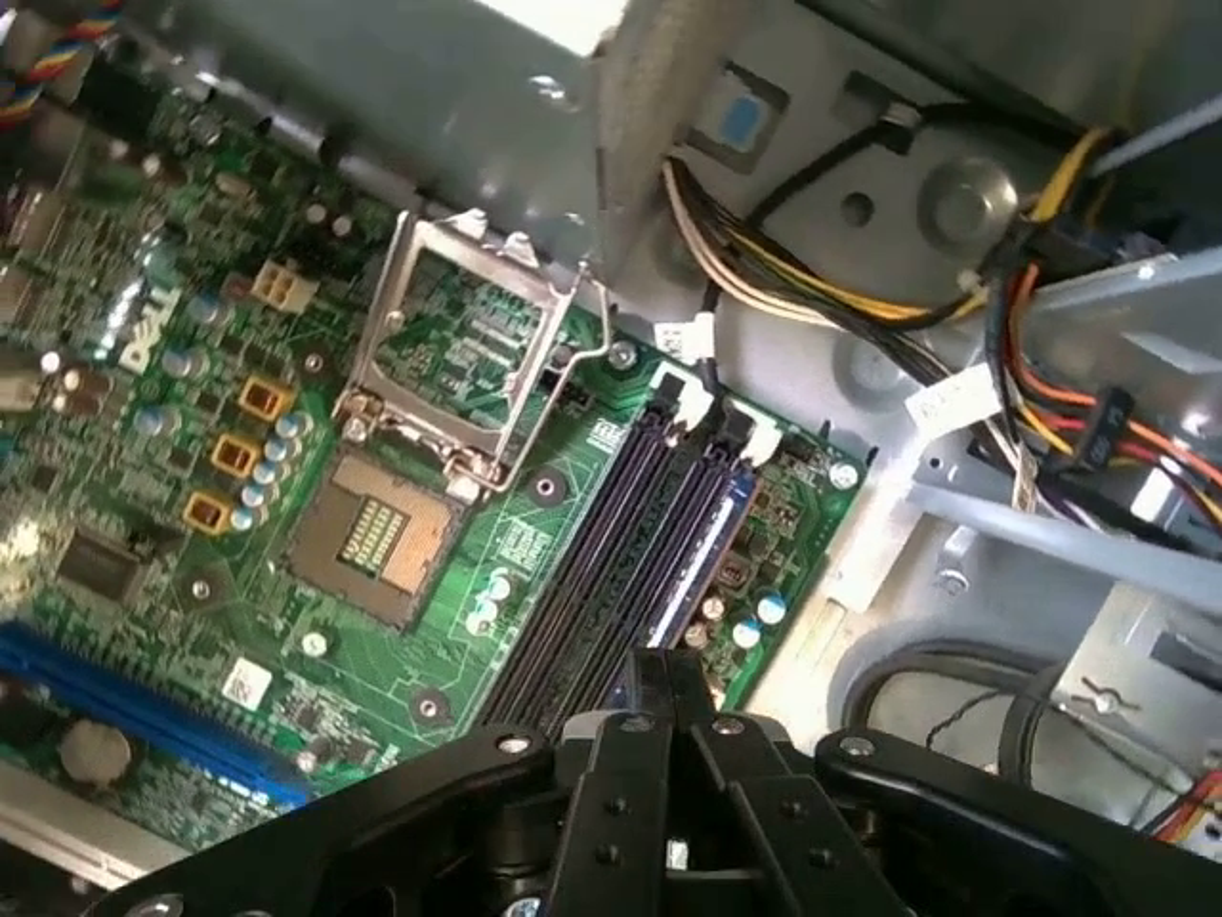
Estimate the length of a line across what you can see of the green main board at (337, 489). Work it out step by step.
Real span ~ 16.7 cm
Opposite edges: (13, 310), (532, 597)
Apparent span = sqrt((532 - 13)**2 + (597 - 310)**2) = 593 px
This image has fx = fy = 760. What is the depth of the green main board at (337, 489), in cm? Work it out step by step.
Depth = focal length * real span / apparent span = 760 * 16.7 / 593 = 21.4 cm
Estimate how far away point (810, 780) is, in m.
0.096
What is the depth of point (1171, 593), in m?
0.114
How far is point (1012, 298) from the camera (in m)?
0.173
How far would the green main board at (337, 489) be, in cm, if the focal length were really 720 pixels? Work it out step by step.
Depth = focal length * real span / apparent span = 720 * 16.7 / 593 = 20.3 cm
